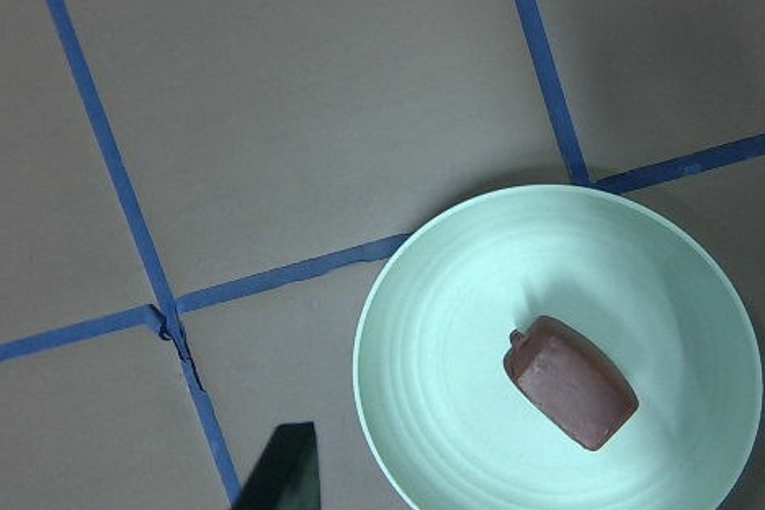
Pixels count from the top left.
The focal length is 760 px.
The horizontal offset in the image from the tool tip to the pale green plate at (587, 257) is 4 centimetres to the right.
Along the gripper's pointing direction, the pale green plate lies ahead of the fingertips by 22 centimetres.
